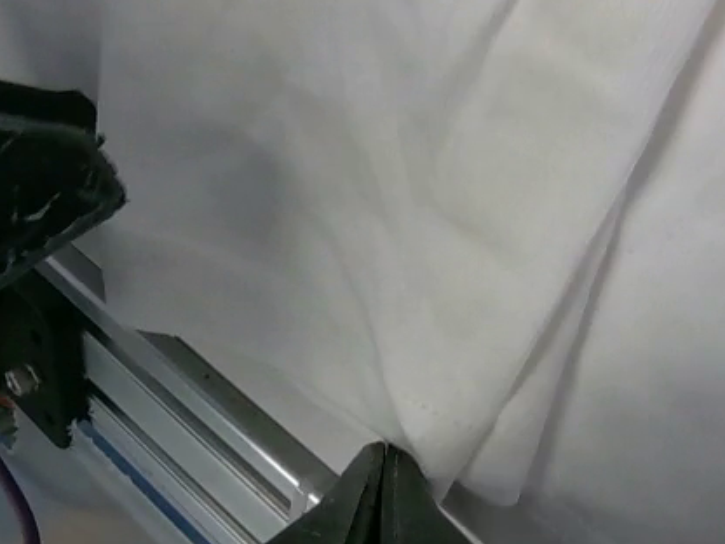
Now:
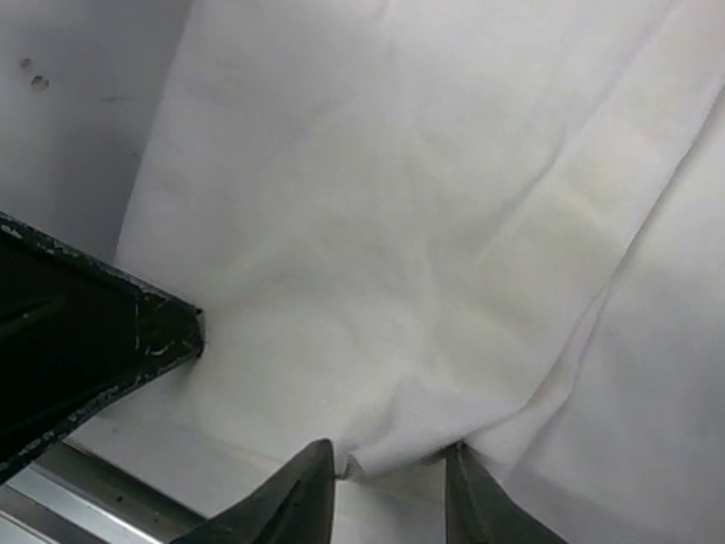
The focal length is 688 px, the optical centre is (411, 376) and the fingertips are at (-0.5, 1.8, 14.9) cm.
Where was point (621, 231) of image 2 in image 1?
[638, 100]
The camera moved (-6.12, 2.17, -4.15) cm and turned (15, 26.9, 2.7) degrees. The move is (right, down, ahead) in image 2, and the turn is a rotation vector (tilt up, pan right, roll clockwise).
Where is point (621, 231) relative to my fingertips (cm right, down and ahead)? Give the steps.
In image 1: (638, 100)
Lens distortion: small
Corrected for the turn = (638, 100) rotated by (-15, -26.9, -2.7) degrees = (293, 300)
Parallax in x = 293 - 621 = -328 px
Pixels from centre = 293 - 411 = -118 px
Depth = (focal length × move right - pixels from centre × move ahead) / parallax = (688 × (-6.12) - (-118) × (-4.15)) / (-328) = (-4210.56 - 489.7) / (-328) = -4700.26 / (-328) = 14.3 cm
Right of the camera = (x - centre x) × depth / focal length = (621 - 411) × 14.3 / 688 = 4.4 cm
Down from the camera = (y - centre y) × depth / focal length = (231 - 376) × 14.3 / 688 = -3.0 cm
From the fingertips = (right, down, depth) - fingertips = (4.4, -3.0, 14.3) - (-0.5, 1.8, 14.9) = (4.9, -4.8, -0.6) cm
Between the fingers? no
